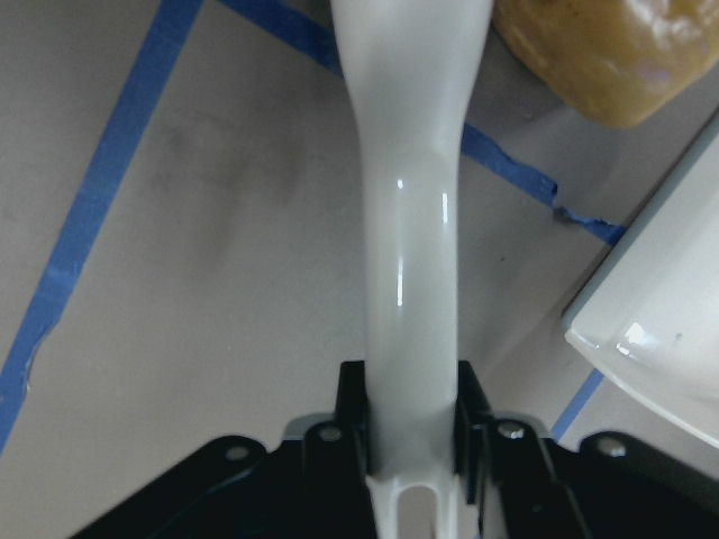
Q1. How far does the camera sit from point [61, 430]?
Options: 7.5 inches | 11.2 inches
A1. 7.5 inches

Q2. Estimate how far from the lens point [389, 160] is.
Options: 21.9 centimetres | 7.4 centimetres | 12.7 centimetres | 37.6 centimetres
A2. 12.7 centimetres

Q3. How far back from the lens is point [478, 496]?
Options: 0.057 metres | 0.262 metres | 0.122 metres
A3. 0.122 metres

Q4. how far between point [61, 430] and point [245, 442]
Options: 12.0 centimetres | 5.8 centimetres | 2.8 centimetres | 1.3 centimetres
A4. 12.0 centimetres

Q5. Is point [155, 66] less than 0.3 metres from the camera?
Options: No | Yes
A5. Yes

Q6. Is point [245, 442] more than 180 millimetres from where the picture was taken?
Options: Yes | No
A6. No

